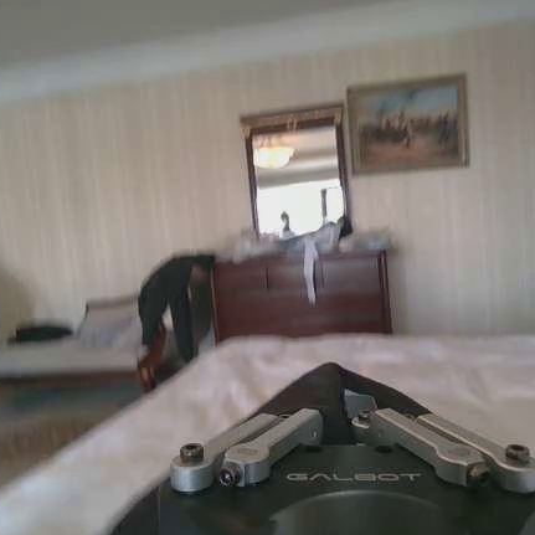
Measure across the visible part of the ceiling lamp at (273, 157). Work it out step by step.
Actual size ≈ 24.5 cm
Opposite edges: (256, 149), (286, 163)
Size in pixels = √((286 - 256)² + (163 - 149)²) = 33 px
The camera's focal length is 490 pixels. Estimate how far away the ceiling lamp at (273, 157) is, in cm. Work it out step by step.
Depth = focal length × actual size / size in pixels = 490 × 24.5 / 33 = 363.8 cm
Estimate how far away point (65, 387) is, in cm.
376.9
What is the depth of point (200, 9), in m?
3.113
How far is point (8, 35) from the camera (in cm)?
321.0
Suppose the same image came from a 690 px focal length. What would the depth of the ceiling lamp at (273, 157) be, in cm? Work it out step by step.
Depth = focal length × actual size / size in pixels = 690 × 24.5 / 33 = 512.3 cm
